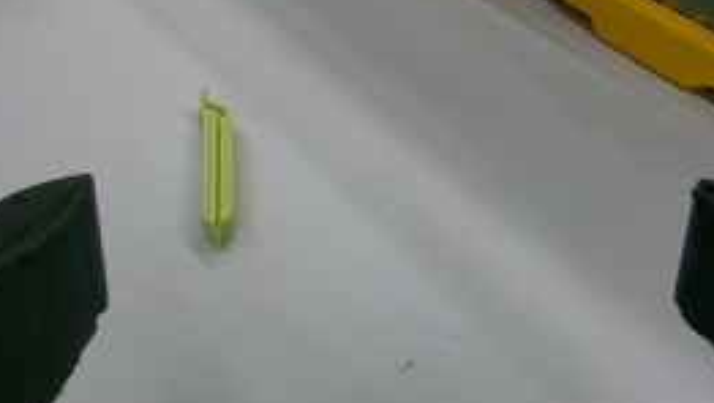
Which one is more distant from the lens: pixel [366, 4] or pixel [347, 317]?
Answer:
Pixel [366, 4] lies farther out.
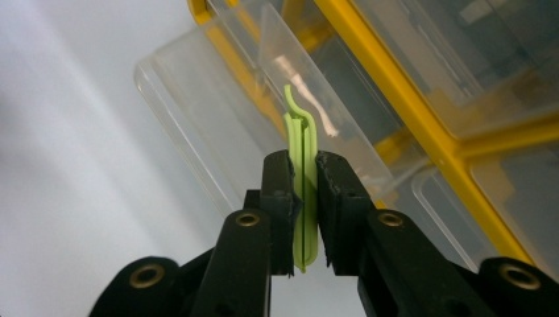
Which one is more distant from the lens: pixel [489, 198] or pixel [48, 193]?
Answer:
Pixel [48, 193] lies farther out.
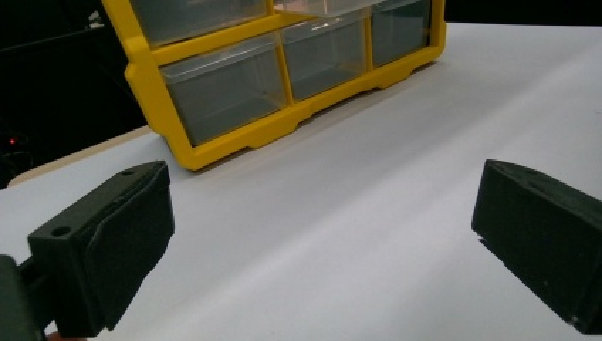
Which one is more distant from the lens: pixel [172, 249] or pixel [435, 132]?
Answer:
Pixel [435, 132] lies farther out.
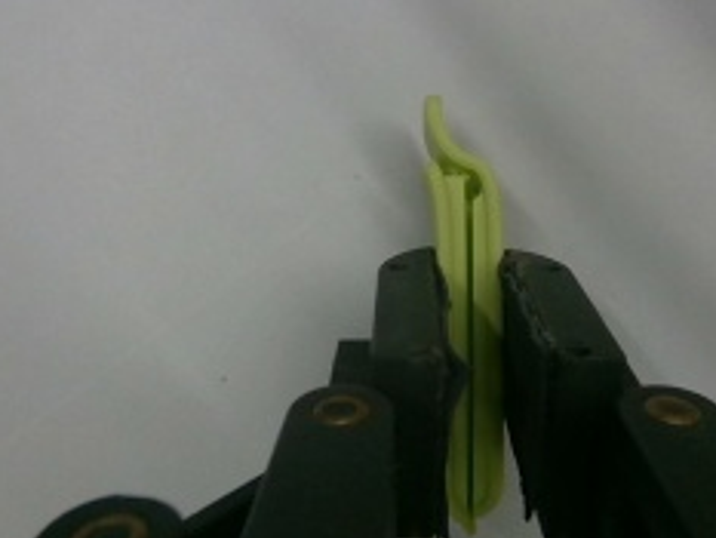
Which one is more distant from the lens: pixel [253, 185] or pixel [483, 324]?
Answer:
Pixel [253, 185] lies farther out.
